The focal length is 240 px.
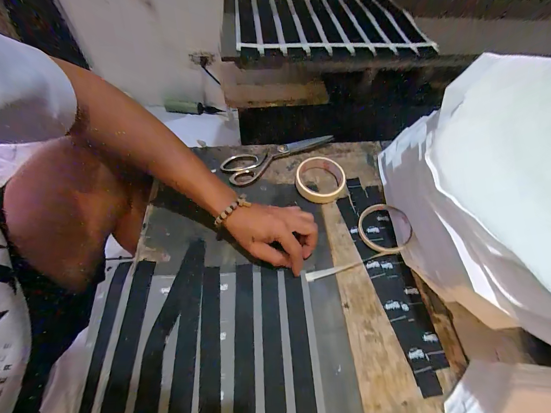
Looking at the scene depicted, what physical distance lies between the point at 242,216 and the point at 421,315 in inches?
11.67

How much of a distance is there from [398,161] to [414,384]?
13.50 inches

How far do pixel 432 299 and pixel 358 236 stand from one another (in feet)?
0.453

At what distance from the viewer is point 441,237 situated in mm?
359

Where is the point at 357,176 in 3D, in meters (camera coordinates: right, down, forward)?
(0.162, -0.059, 0.468)

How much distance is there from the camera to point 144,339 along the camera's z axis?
31.3 cm

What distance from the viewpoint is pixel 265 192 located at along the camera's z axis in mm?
440

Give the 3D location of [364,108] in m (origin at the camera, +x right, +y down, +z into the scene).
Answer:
(0.192, -0.211, 0.510)

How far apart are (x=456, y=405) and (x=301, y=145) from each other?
0.451 m

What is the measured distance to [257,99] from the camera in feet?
1.666

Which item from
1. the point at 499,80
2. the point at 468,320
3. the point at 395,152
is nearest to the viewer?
the point at 499,80

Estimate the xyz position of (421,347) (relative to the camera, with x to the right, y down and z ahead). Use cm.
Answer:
(19.9, 19.2, 32.1)

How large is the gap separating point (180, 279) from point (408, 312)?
13.18 inches

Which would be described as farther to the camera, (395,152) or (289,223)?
(395,152)

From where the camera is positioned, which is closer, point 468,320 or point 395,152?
point 468,320

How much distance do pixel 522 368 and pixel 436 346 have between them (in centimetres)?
8.8

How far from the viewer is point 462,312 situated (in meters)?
0.341

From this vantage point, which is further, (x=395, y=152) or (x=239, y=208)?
(x=395, y=152)

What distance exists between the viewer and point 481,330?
32.9 cm

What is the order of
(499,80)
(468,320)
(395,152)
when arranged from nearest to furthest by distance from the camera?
(499,80)
(468,320)
(395,152)

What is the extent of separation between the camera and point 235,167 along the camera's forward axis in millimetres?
449

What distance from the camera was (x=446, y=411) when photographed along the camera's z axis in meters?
0.286

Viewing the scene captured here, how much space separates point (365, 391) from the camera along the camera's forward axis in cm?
29.7
